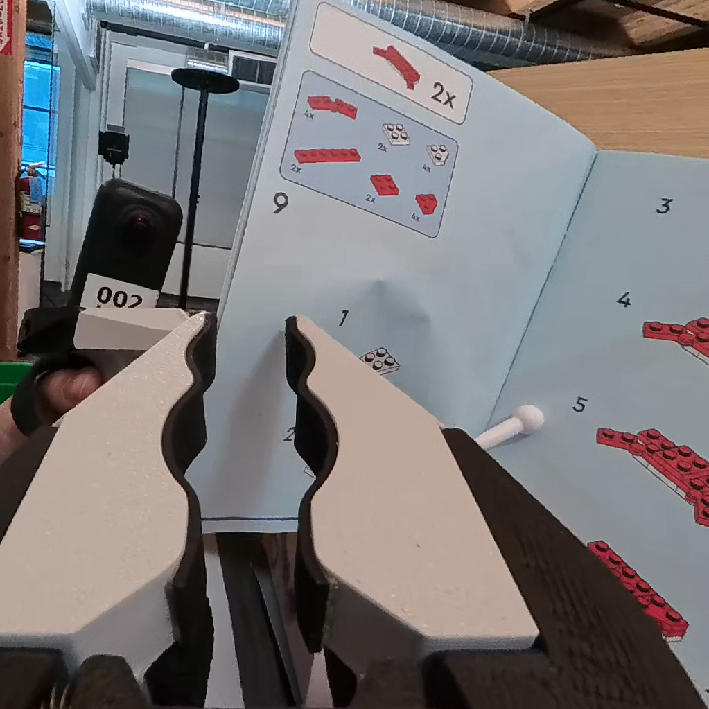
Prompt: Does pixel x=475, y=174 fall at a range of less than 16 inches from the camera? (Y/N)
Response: Y

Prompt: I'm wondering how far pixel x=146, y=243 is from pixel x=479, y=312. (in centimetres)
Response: Around 17 centimetres, point to point.

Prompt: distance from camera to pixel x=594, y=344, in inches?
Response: About 8 inches.

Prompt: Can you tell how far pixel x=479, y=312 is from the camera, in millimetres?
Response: 201 millimetres from the camera.

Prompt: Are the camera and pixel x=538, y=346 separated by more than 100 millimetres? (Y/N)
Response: Y

